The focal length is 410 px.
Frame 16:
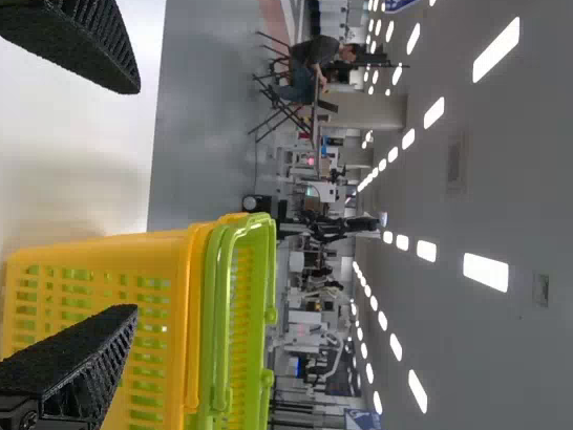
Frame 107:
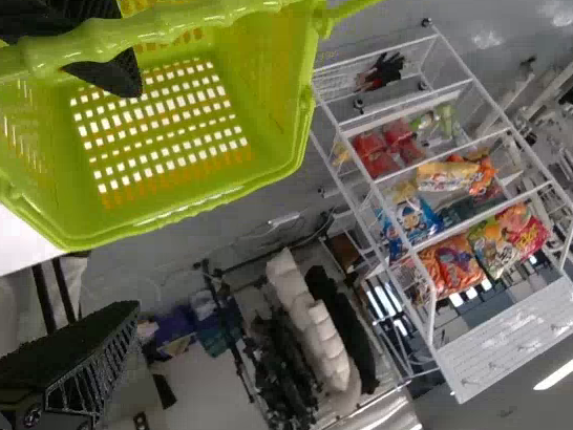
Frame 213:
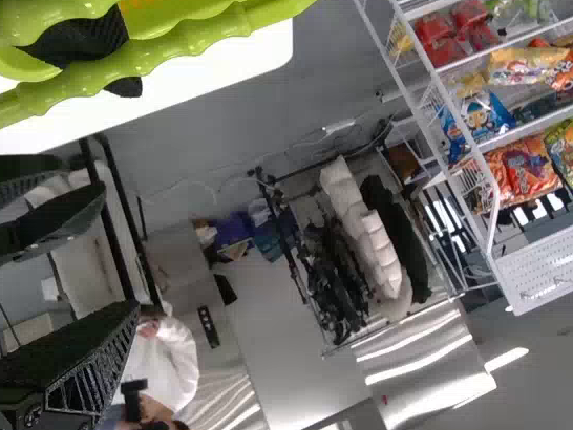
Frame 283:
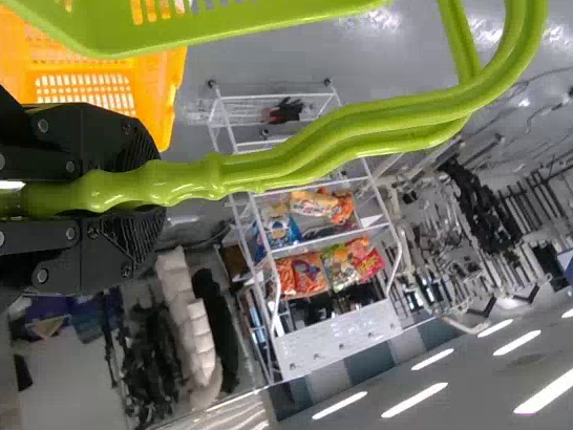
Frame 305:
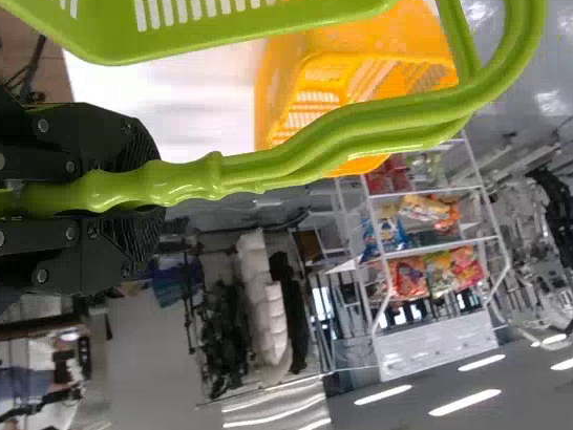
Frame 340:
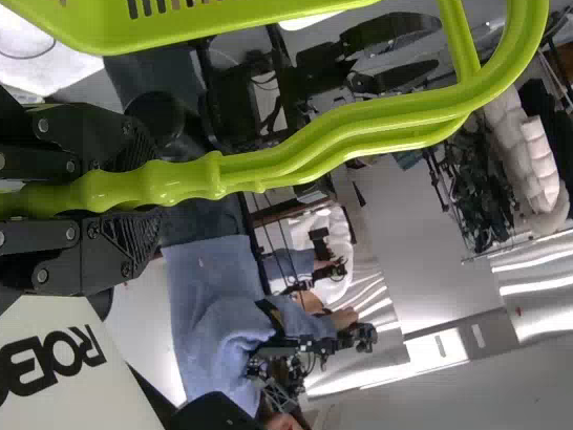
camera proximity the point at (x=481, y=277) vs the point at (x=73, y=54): The point at (x=73, y=54)
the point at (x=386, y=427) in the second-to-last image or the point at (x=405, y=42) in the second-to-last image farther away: The point at (x=386, y=427) in the second-to-last image
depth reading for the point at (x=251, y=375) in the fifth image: 13 feet
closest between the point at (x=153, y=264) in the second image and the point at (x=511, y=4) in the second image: The point at (x=511, y=4) in the second image
